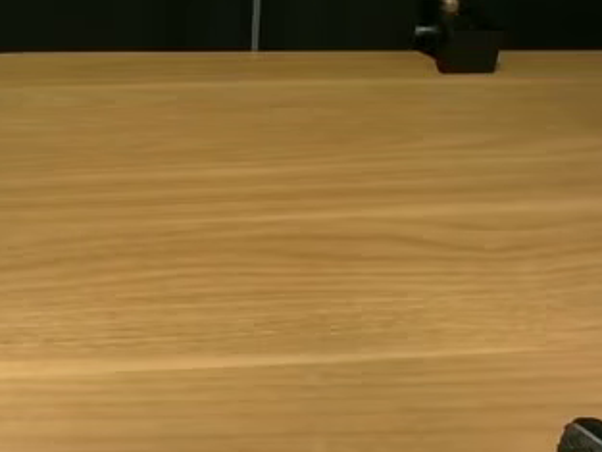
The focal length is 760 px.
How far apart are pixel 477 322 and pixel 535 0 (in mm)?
517

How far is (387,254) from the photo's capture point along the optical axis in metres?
0.39

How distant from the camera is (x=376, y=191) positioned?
0.45 m

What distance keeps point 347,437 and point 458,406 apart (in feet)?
0.16

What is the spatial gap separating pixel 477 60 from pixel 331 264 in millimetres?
295

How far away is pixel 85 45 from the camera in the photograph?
66.9 centimetres

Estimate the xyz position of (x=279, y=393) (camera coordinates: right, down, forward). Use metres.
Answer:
(-0.009, 0.067, 0.305)

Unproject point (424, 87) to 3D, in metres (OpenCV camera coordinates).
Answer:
(0.090, -0.104, 0.577)

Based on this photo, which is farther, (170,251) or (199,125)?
(199,125)

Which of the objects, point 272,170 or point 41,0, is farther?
point 41,0

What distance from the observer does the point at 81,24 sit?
658 mm

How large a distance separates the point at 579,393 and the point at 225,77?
337mm

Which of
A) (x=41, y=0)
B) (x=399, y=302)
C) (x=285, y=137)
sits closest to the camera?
(x=399, y=302)

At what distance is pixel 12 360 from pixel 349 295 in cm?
15.5

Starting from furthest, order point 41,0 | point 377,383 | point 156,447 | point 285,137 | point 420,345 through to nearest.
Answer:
point 41,0, point 285,137, point 420,345, point 377,383, point 156,447

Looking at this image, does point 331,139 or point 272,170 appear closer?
point 272,170

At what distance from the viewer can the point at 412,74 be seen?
1.959ft

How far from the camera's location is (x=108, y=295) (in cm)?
34.0

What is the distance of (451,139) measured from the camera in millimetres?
510

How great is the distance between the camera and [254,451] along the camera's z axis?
0.28m

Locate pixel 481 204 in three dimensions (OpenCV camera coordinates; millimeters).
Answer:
(100, -12, 445)

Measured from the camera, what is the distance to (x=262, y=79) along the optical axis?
561 mm

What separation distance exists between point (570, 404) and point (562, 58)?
40.7cm
